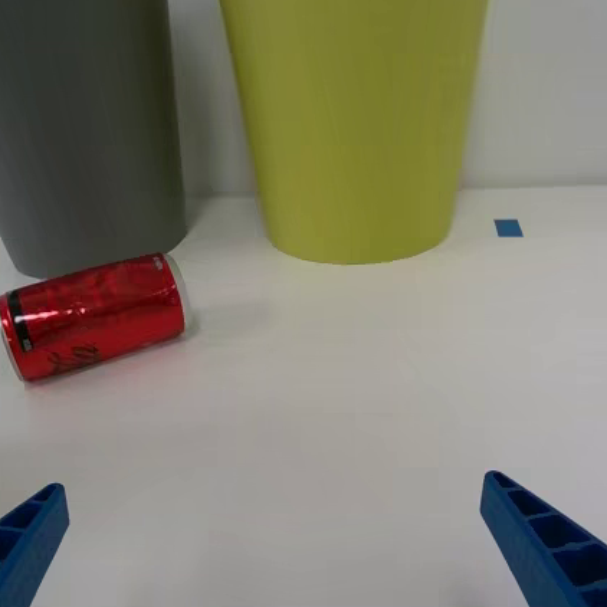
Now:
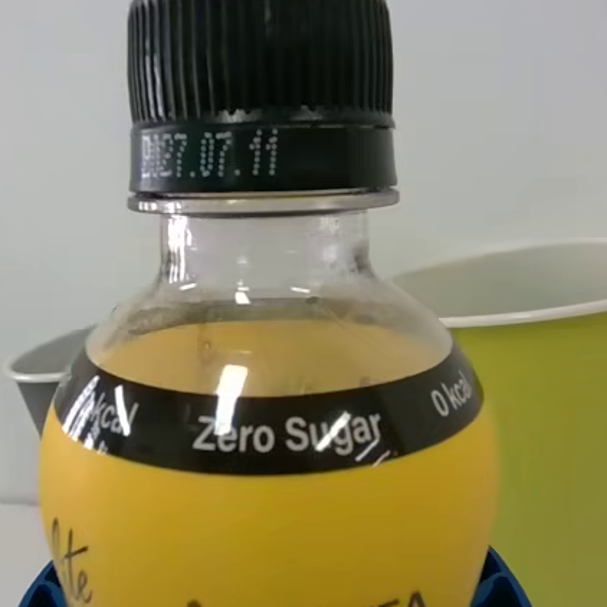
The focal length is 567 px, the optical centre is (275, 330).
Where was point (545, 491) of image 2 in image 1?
[357, 59]
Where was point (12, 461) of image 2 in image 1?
out of view
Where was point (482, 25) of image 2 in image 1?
out of view
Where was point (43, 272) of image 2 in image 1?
out of view
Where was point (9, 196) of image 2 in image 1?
out of view
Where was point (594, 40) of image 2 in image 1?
out of view
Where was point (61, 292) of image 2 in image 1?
out of view
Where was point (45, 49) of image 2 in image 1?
out of view
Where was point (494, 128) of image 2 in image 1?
out of view
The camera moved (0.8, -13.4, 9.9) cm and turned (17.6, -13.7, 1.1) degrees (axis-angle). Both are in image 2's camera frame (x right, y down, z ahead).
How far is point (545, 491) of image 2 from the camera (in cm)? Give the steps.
Match in image 1: (357, 59)
Lens distortion: small
Corrected for the turn = (357, 59) rotated by (-17.6, 13.7, -1.1) degrees = (486, 239)
Shift in y = 239 - 491 = -252 px
Pixels from centre = 239 - 330 = -91 px
Depth = (focal length · move down - pixels from centre · move ahead) / shift = (567 · (-13.4) - (-91) · 9.9) / (-252) = (-7597.8 - (-900.9)) / (-252) = -6696.9 / (-252) = 26.6 cm
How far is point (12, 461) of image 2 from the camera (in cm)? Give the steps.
Match in image 1: out of view, so can't triangulate
Estimated depth ≈ 67.0 cm
